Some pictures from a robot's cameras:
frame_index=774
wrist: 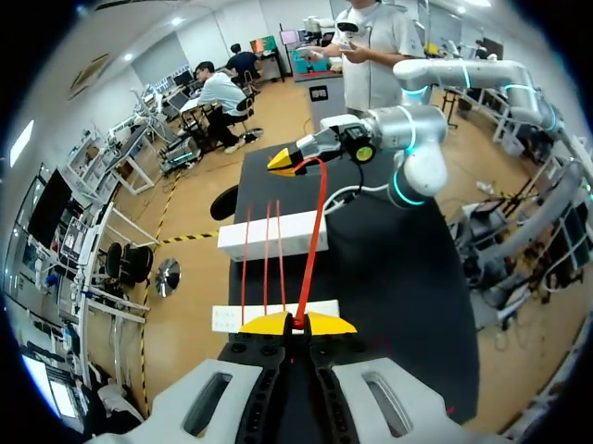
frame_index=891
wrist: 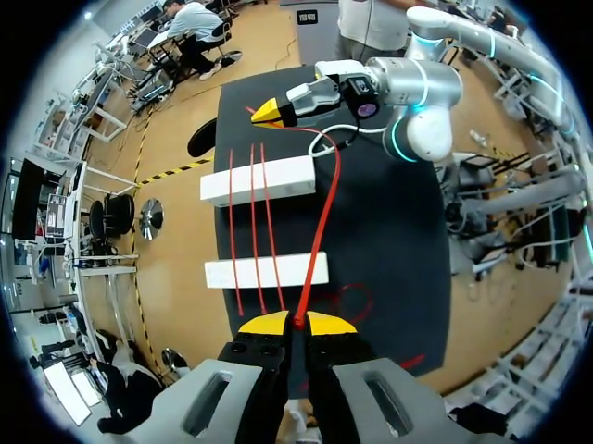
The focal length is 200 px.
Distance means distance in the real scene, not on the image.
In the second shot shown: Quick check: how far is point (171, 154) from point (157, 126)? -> 0.59m
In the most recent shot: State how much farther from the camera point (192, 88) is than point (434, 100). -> 1.28m
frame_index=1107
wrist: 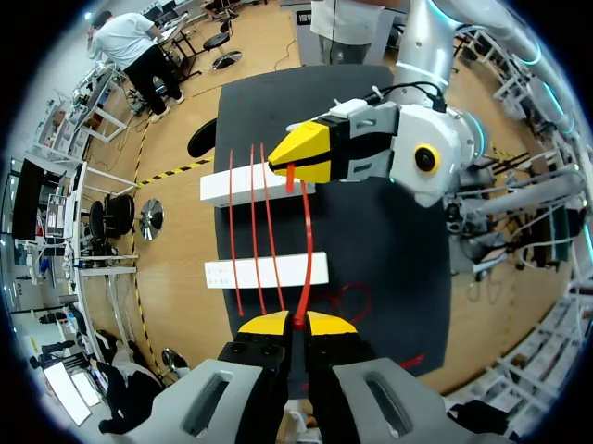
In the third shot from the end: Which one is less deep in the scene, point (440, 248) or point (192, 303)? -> Point (440, 248)
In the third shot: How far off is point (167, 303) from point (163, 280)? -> 0.21m
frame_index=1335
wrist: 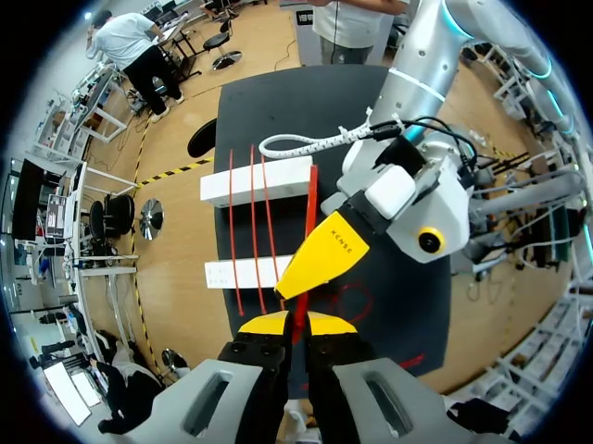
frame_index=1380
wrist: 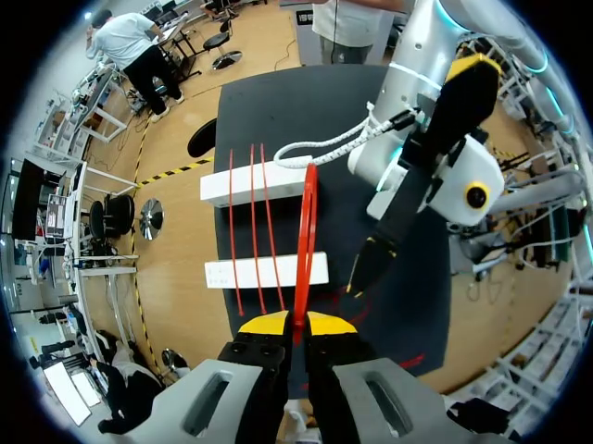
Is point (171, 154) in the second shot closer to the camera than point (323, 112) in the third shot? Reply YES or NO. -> NO
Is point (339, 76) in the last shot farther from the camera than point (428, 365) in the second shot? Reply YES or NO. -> YES
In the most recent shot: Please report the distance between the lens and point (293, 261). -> 0.40m
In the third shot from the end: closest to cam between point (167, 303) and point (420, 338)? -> Point (420, 338)
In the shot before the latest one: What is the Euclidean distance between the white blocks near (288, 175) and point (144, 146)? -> 2.19m
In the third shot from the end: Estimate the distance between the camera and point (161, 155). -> 1.47m
